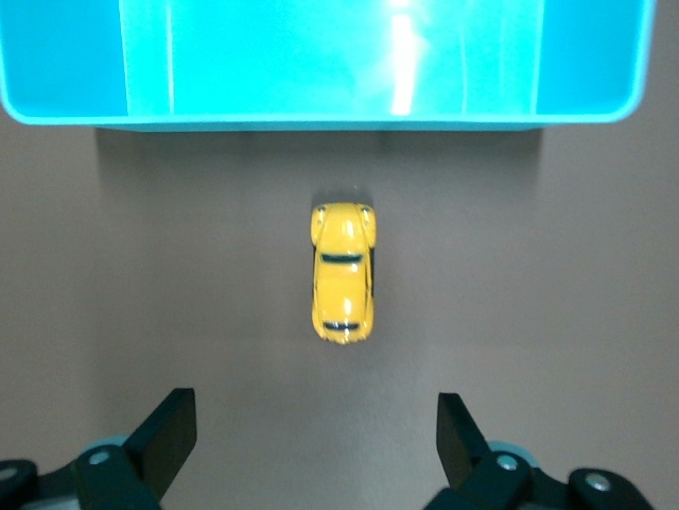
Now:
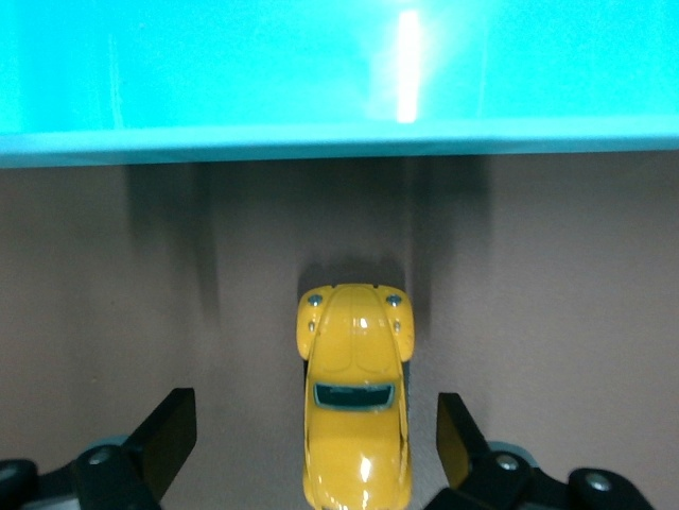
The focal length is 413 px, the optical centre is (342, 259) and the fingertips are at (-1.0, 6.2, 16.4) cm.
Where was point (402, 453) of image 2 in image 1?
[367, 292]
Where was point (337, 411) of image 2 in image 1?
[333, 265]
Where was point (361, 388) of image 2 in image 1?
[346, 255]
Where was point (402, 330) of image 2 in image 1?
[369, 227]
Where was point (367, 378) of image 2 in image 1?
[349, 250]
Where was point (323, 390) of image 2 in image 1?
[325, 256]
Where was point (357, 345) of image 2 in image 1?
[344, 233]
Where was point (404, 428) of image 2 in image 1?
[369, 281]
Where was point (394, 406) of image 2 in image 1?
[363, 266]
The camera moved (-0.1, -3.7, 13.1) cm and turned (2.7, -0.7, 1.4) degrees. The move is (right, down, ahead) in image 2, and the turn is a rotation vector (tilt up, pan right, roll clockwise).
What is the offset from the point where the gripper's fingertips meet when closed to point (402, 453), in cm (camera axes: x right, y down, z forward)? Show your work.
Same point in image 1: (367, 292)
Lens distortion: small
Corrected for the turn = (367, 292) rotated by (-2.7, 0.7, -1.4) degrees = (373, 311)
Parallax in y = 311 - 453 = -142 px
Pixels from centre = 311 - 259 = 52 px
Depth = (focal length · move down - pixels from centre · move ahead) / parallax = (413 · (-3.7) - 52 · 13.1) / (-142) = (-1528.1 - 681.2) / (-142) = -2209.3 / (-142) = 15.6 cm
Right of the camera = (x - centre x) · depth / focal length = (402 - 342) · 15.6 / 413 = 2.3 cm
Down from the camera = (y - centre y) · depth / focal length = (453 - 259) · 15.6 / 413 = 7.3 cm
From the fingertips = (right, down, depth) - fingertips = (2.3, 7.3, 15.6) - (-1.0, 6.2, 16.4) = (3.3, 1.1, -0.8) cm
Is that point where the fingertips would close? maybe
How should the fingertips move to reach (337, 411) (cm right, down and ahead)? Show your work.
Same point in image 1: (333, 265)
Lens distortion: small
Corrected for the turn = (333, 265) rotated by (-2.7, 0.7, -1.4) degrees = (338, 285)
Parallax in y = 285 - 411 = -126 px
Pixels from centre = 285 - 259 = 26 px
Depth = (focal length · move down - pixels from centre · move ahead) / parallax = (413 · (-3.7) - 26 · 13.1) / (-126) = (-1528.1 - 340.6) / (-126) = -1868.7 / (-126) = 14.8 cm
Right of the camera = (x - centre x) · depth / focal length = (337 - 342) · 14.8 / 413 = -0.2 cm
Down from the camera = (y - centre y) · depth / focal length = (411 - 259) · 14.8 / 413 = 5.4 cm
From the fingertips = (right, down, depth) - fingertips = (-0.2, 5.4, 14.8) - (-1.0, 6.2, 16.4) = (0.8, -0.8, -1.6) cm
Is that point where the fingertips would close? yes
